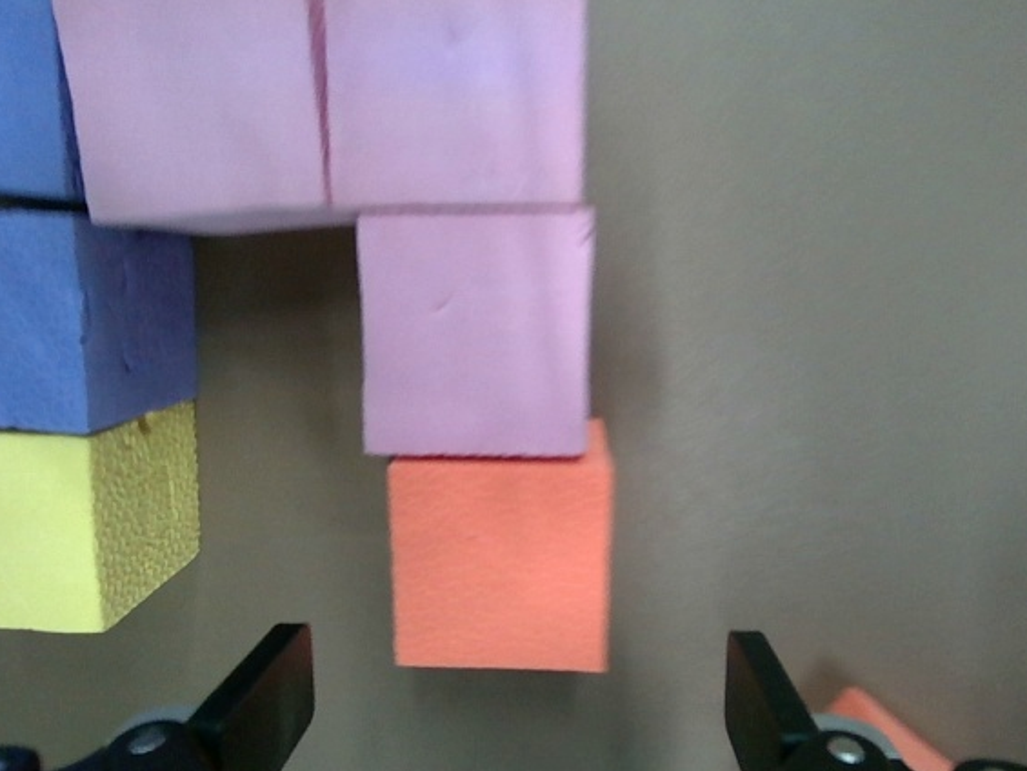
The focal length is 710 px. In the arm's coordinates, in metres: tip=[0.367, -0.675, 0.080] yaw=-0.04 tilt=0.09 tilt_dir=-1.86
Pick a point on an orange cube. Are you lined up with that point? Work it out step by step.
Orange cube: at (502, 542)
Going straight down, the gripper lands at: (529, 612)
Error right in the image ~ -0.007 m
Error up in the image ~ 0.020 m
Image right, in the arm's axes = (cos(yaw), sin(yaw)) = (cos(-0.04), sin(-0.04)) = (0.999, -0.040)
Image up, in the arm's axes = (-sin(yaw), cos(yaw)) = (0.040, 0.999)
Move = error right * image right + error up * image up = -0.007 * (0.999, -0.040) + 0.020 * (0.040, 0.999) = (-0.006, 0.020) m
Target = tip + move = (0.367, -0.675) + (-0.006, 0.020) = (0.361, -0.655) m
Distance to move = sqrt((-0.006)**2 + 0.020**2) = 0.021 m
Lined up (within 0.02 m)? 0.021 >= 0.02, so no
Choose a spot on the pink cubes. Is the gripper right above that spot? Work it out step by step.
Pink cubes: at (471, 320)
Going straight down, the gripper lands at: (529, 612)
Error right in the image ~ -0.012 m
Error up in the image ~ 0.079 m
Image right, in the arm's axes = (cos(yaw), sin(yaw)) = (cos(-0.04), sin(-0.04)) = (0.999, -0.040)
Image up, in the arm's axes = (-sin(yaw), cos(yaw)) = (0.040, 0.999)
Move = error right * image right + error up * image up = -0.012 * (0.999, -0.040) + 0.079 * (0.040, 0.999) = (-0.009, 0.079) m
Target = tip + move = (0.367, -0.675) + (-0.009, 0.079) = (0.358, -0.596) m
Distance to move = sqrt((-0.009)**2 + 0.079**2) = 0.080 m
Lined up (within 0.02 m)? 0.080 >= 0.02, so no
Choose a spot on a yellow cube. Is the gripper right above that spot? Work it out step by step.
Yellow cube: at (79, 511)
Going straight down, the gripper lands at: (529, 612)
Error right in the image ~ -0.124 m
Error up in the image ~ 0.028 m
Image right, in the arm's axes = (cos(yaw), sin(yaw)) = (cos(-0.04), sin(-0.04)) = (0.999, -0.040)
Image up, in the arm's axes = (-sin(yaw), cos(yaw)) = (0.040, 0.999)
Move = error right * image right + error up * image up = -0.124 * (0.999, -0.040) + 0.028 * (0.040, 0.999) = (-0.123, 0.033) m
Target = tip + move = (0.367, -0.675) + (-0.123, 0.033) = (0.244, -0.642) m
Distance to move = sqrt((-0.123)**2 + 0.033**2) = 0.127 m
Lined up (within 0.02 m)? 0.127 >= 0.02, so no
